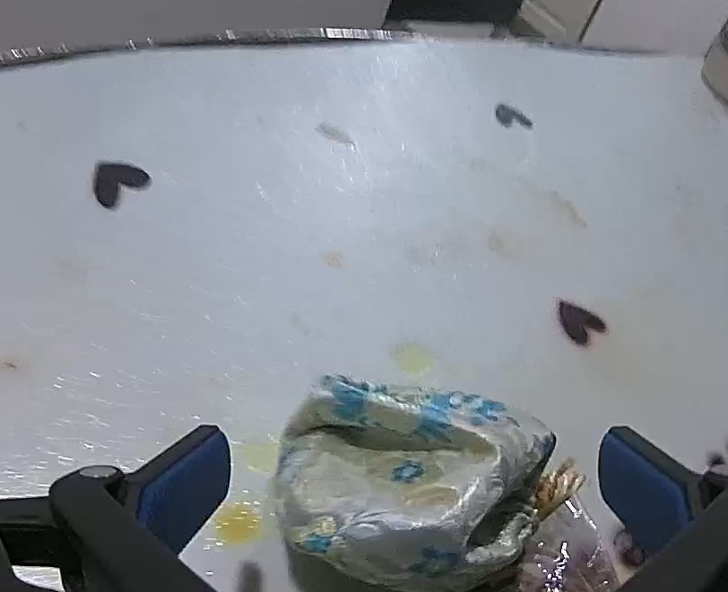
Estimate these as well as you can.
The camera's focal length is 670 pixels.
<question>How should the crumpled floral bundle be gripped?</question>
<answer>Close the jaws gently around its sides, since it looks soft and easily squashed.</answer>
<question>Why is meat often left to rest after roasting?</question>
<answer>Resting helps the meat keep more of its juices when it is sliced.</answer>
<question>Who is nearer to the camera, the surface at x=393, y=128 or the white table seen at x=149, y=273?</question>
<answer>white table seen at x=149, y=273</answer>
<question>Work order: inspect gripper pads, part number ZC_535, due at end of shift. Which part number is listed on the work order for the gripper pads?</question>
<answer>The part number listed is ZC_535.</answer>
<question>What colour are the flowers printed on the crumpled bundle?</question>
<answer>Blue</answer>
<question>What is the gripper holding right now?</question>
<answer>Nothing; its jaws are open</answer>
